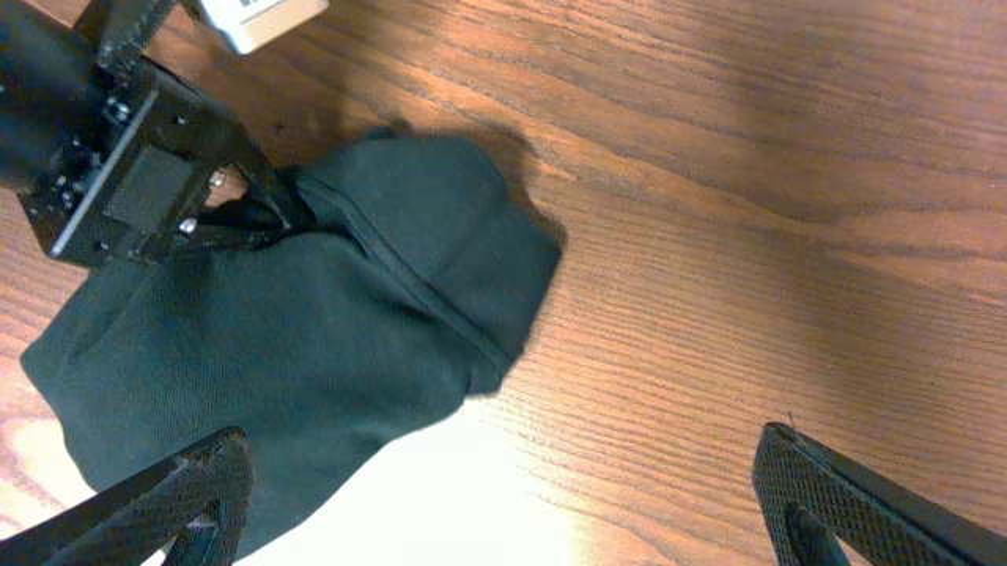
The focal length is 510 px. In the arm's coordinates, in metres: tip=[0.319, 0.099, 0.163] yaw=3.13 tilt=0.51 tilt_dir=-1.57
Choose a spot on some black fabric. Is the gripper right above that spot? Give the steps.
Black fabric: pixel (320, 340)
Going straight down, the gripper lands at: (502, 374)
Offset right in the image ≈ -0.086 m
Offset up in the image ≈ 0.017 m
Image right, in the arm's axes = (cos(yaw), sin(yaw)) = (cos(3.13), sin(3.13)) = (-1.000, 0.012)
Image up, in the arm's axes = (-sin(yaw), cos(yaw)) = (-0.012, -1.000)
Move = offset right · image right + offset up · image up = -0.086 · (-1.000, 0.012) + 0.017 · (-0.012, -1.000) = (0.086, -0.018) m
New position = tip + move = (0.319, 0.099) + (0.086, -0.018) = (0.405, 0.081) m
Length of the move = √(0.086² + (-0.018)²) = 0.088 m
Lined up (within 0.02 m)? 0.088 ≥ 0.02, so no
